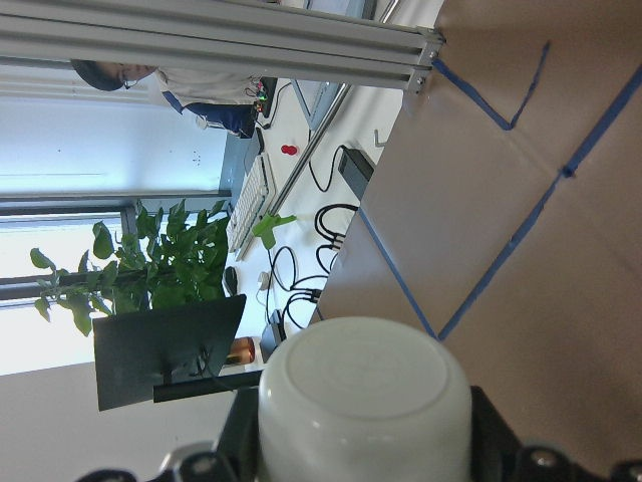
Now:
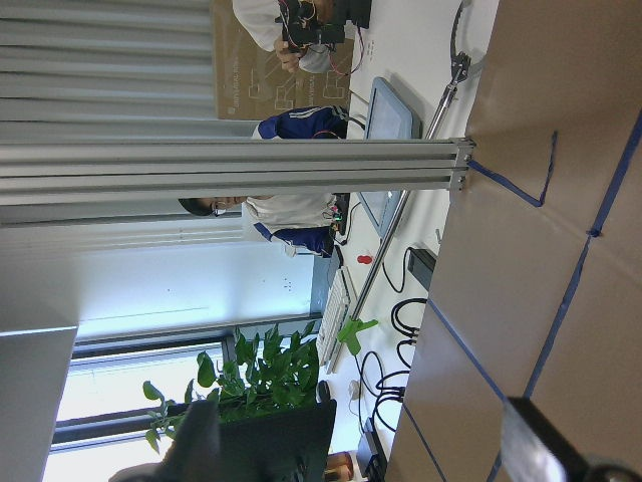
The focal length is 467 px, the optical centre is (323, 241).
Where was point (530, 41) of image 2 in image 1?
out of view
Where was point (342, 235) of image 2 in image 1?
[265, 118]
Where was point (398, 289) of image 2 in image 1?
[323, 188]
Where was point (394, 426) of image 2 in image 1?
[304, 325]
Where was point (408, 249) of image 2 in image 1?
[341, 147]
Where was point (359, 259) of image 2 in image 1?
[283, 149]
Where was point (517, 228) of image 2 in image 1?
[476, 150]
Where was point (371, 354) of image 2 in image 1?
[285, 250]
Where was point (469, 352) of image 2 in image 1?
[396, 271]
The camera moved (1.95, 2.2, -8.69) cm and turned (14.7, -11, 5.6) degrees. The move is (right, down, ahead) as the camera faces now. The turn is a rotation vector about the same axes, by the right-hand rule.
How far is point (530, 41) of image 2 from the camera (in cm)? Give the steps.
Same point in image 1: out of view, so can't triangulate
Estimated depth ≈ 49.9 cm
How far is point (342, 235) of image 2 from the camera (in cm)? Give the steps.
Same point in image 1: (265, 118)
Lens distortion: small
With the camera's turn undone = (265, 118) rotated by (-14.7, 11, -5.6) degrees = (350, 243)
Disparity in x = 350 - 342 = 8 px, too small to triangulate
Estimated depth ≈ 137.2 cm
